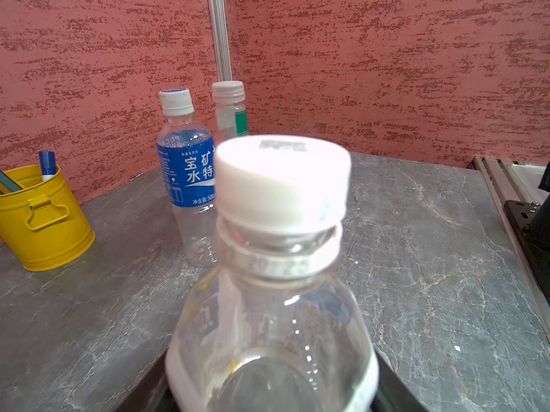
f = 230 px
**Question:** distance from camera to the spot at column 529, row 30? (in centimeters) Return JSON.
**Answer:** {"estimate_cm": 45.6}

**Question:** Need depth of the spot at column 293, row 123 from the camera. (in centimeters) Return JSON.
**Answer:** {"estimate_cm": 76.5}

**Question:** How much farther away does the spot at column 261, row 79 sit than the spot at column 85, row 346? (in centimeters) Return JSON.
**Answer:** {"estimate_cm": 50.7}

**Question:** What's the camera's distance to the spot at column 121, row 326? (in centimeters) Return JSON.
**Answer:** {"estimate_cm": 25.4}

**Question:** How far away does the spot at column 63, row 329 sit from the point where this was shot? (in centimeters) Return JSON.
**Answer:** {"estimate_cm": 25.3}

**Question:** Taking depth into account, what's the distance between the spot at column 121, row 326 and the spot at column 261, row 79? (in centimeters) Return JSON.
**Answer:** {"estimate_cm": 71.7}

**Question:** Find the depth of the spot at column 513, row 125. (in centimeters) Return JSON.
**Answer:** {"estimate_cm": 53.1}

